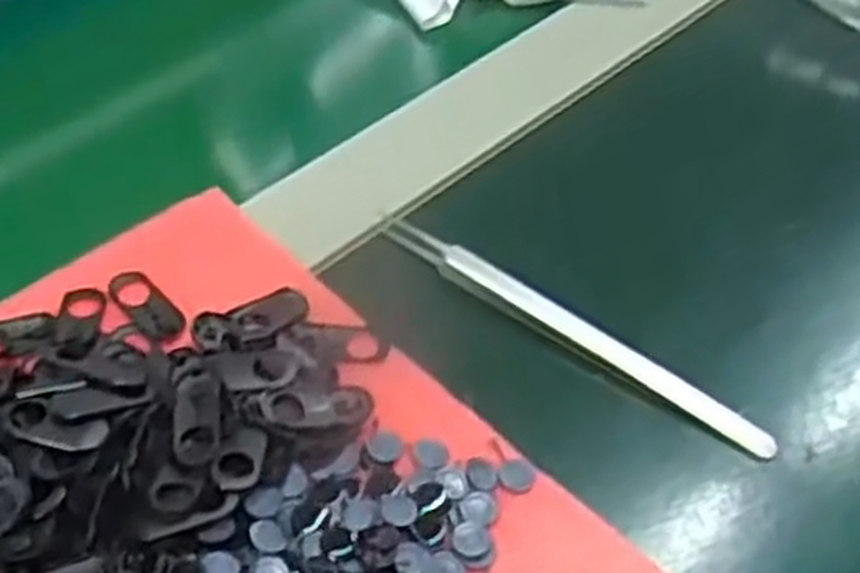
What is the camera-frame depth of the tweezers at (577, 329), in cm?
37.3
